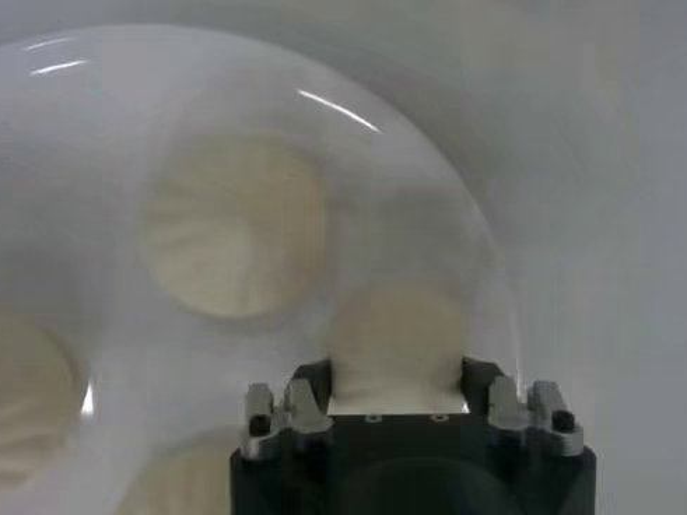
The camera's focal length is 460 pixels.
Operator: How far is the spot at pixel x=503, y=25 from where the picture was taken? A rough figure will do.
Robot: Close to 25 centimeters.
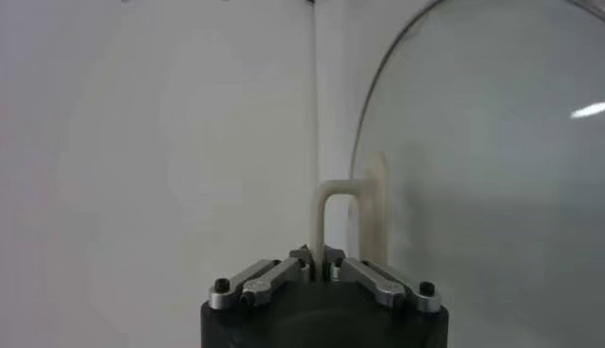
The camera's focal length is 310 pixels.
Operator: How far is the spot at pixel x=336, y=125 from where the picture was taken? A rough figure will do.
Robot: Close to 39 centimeters.
